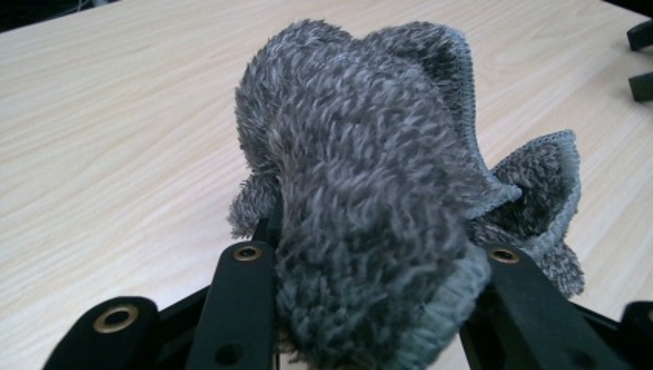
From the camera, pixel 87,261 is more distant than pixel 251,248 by 109 mm.
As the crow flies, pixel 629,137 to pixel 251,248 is 312 mm.
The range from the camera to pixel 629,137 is 256 mm.
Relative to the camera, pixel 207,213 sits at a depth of 211 mm.
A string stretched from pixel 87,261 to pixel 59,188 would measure 66 mm.
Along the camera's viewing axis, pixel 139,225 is 205 mm out.
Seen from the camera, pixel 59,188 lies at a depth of 222 mm.
